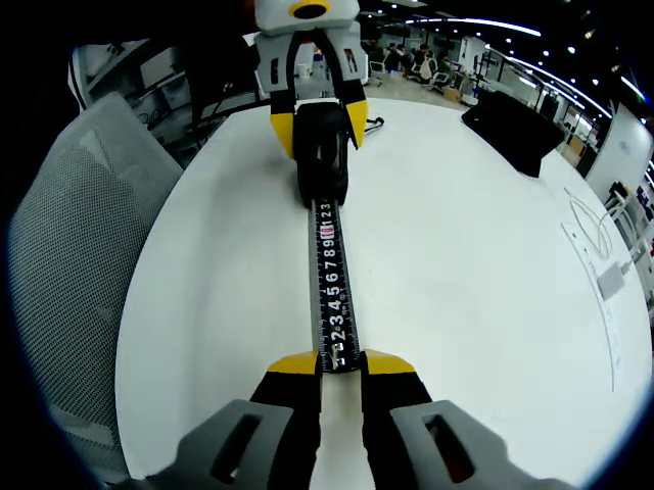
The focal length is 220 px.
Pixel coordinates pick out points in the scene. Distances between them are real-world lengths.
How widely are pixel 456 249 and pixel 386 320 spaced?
0.09 m

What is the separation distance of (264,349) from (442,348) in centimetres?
12.1

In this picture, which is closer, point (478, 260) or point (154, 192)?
point (478, 260)

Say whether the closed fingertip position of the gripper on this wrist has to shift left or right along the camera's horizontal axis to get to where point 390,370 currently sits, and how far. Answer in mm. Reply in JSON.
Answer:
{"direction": "right", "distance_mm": 20}

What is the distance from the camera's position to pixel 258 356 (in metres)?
0.12

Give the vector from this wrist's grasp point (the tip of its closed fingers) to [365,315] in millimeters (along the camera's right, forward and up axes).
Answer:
(16, 16, 17)

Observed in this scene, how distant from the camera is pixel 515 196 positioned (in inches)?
8.98

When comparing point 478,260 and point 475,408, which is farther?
point 478,260

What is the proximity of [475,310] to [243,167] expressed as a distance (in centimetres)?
29.8

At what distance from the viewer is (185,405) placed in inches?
3.78

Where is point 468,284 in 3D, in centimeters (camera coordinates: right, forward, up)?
(11.0, 15.3, -2.8)

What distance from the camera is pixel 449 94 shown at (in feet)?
10.32

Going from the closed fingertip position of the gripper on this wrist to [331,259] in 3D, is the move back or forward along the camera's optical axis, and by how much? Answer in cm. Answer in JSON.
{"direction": "forward", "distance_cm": 2.8}

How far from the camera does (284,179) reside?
0.23 meters

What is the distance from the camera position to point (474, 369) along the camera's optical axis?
0.11 m

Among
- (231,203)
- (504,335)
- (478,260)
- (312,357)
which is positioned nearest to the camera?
(312,357)

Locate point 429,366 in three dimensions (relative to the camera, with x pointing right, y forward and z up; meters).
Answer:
(0.062, 0.119, -0.077)

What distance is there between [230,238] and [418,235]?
169 mm

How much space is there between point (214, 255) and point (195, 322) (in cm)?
6.2

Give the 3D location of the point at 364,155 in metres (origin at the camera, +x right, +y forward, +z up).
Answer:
(0.037, 0.260, 0.123)

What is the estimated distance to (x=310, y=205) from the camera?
0.632 feet

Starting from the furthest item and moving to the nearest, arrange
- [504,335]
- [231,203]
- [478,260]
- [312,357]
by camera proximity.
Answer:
1. [231,203]
2. [478,260]
3. [504,335]
4. [312,357]

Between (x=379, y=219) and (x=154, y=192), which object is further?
(x=154, y=192)

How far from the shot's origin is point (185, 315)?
0.450 ft

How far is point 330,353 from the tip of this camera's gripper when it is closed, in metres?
0.01

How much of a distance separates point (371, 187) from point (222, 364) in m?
0.21

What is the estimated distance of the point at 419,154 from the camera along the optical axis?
10.53 inches
